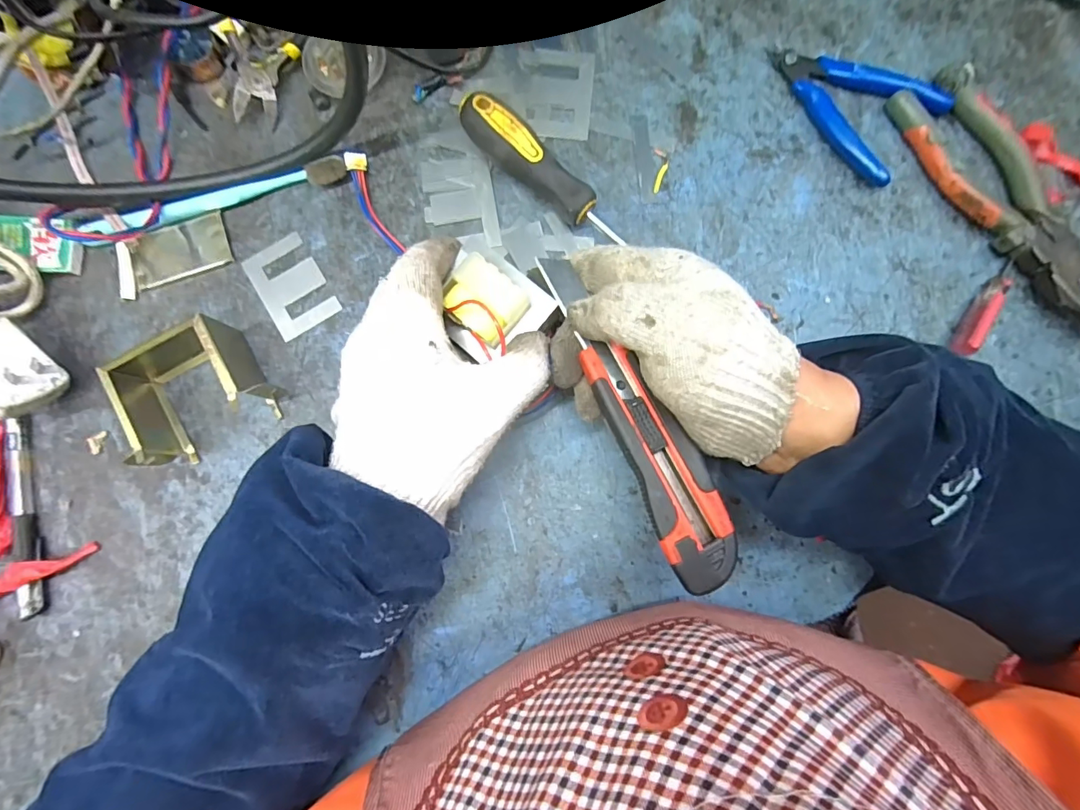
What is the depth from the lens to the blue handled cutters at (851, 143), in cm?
32.5
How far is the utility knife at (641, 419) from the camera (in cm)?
26.3
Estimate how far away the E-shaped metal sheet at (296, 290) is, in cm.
32.3
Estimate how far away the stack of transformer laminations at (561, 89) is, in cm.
33.6
